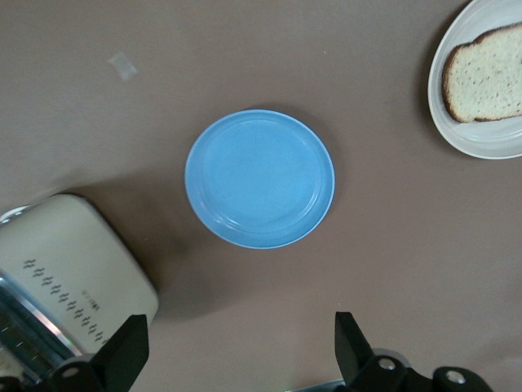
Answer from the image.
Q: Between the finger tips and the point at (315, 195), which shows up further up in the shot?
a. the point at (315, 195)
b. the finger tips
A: a. the point at (315, 195)
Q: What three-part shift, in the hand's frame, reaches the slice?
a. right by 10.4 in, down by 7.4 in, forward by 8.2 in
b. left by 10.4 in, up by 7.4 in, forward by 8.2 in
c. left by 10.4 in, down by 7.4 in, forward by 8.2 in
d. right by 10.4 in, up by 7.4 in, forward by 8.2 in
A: d. right by 10.4 in, up by 7.4 in, forward by 8.2 in
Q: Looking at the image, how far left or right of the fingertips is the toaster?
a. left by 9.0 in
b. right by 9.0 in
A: a. left by 9.0 in
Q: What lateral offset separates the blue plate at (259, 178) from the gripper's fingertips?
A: Right by 0.2 in
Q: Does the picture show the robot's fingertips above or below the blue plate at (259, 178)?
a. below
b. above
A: a. below
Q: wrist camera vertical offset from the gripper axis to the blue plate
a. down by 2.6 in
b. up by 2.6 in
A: b. up by 2.6 in
